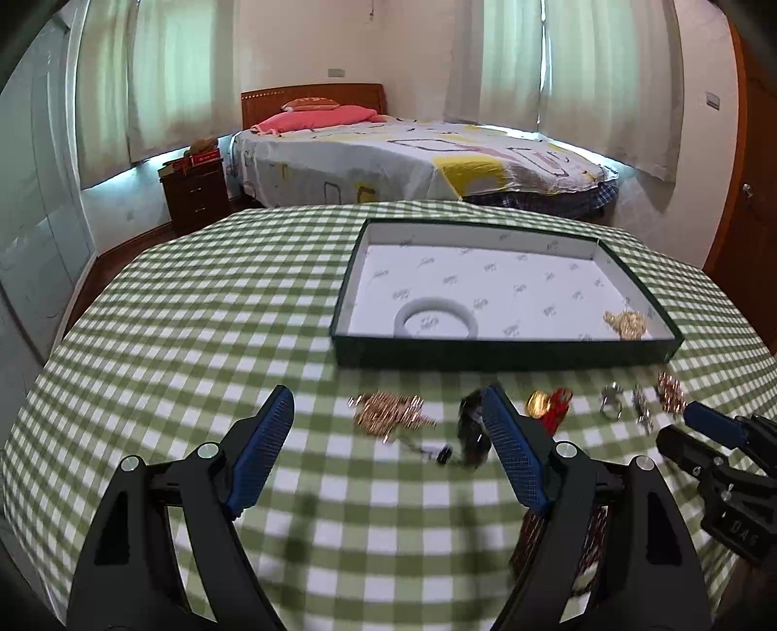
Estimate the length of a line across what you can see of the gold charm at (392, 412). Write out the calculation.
Physical size: about 4.7 cm
Edges: (355, 424), (423, 402)
Apparent size = sqrt((423 - 355)^2 + (424 - 402)^2) = 71 px
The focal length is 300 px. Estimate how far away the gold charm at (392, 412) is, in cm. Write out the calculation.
Distance = focal length * physical size / apparent size = 300 * 4.7 / 71 = 19.9 cm
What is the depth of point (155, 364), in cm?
21.2
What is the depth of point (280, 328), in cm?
25.3
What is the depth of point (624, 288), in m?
0.289
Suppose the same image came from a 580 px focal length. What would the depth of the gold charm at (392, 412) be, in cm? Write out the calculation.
Distance = focal length * physical size / apparent size = 580 * 4.7 / 71 = 38.4 cm
